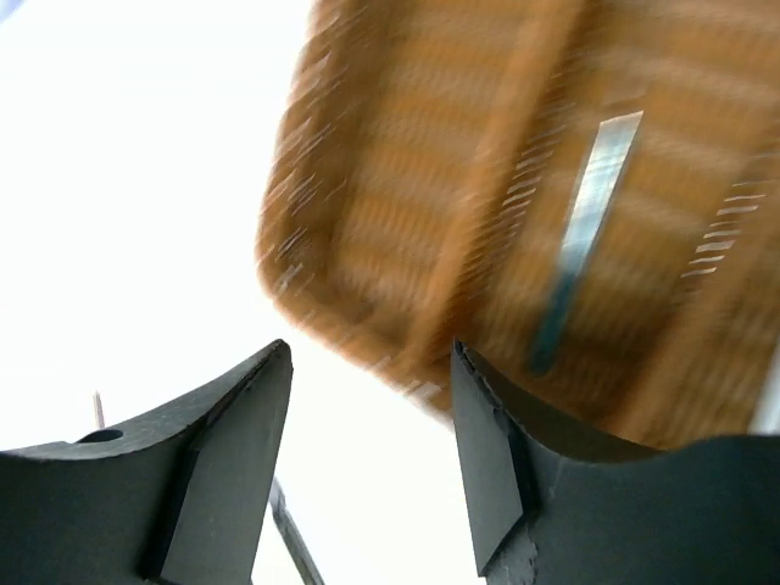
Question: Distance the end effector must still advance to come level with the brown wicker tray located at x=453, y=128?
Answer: About 13.4 centimeters.

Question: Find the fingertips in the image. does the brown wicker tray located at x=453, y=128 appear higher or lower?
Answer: Higher.

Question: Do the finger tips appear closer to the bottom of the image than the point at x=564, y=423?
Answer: No.

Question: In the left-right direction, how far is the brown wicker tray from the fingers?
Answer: Right 3.7 centimeters.

